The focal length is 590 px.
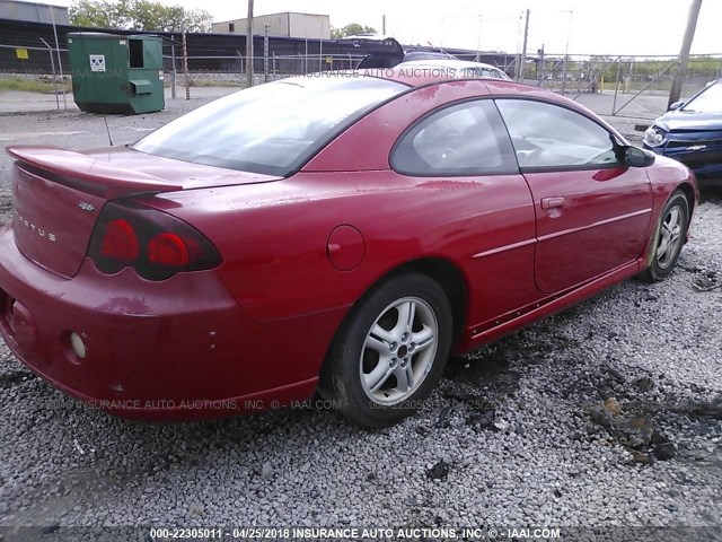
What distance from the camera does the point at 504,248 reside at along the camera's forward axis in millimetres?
2785

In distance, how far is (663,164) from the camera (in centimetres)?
414

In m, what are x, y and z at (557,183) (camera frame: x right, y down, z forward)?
(1.02, -0.45, 3.09)

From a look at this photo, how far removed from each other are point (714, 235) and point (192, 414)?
5.48 meters

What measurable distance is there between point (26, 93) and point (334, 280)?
76.3 ft

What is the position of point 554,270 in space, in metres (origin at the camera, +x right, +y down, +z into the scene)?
(1.03, 0.00, 3.16)

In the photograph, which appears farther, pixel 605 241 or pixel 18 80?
pixel 18 80

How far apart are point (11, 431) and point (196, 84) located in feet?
94.6

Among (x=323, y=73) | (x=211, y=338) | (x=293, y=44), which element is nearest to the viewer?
(x=211, y=338)

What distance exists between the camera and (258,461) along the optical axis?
2.36m

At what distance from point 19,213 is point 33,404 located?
2.83 ft

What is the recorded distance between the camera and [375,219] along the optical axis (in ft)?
7.44

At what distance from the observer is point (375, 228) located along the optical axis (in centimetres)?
226

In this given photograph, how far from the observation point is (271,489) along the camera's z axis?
221 centimetres

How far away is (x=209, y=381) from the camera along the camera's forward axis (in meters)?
2.01

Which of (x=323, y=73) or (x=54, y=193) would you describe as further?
(x=323, y=73)

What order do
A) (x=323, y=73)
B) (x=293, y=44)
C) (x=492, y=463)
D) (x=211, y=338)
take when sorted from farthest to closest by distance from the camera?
(x=293, y=44), (x=323, y=73), (x=492, y=463), (x=211, y=338)

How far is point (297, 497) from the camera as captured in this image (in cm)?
217

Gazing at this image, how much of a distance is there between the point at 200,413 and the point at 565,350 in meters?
2.15

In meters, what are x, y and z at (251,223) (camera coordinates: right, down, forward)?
(-0.37, -0.16, 1.98)

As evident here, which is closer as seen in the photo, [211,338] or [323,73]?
[211,338]

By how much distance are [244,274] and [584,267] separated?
87.1 inches

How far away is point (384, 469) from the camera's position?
234 cm
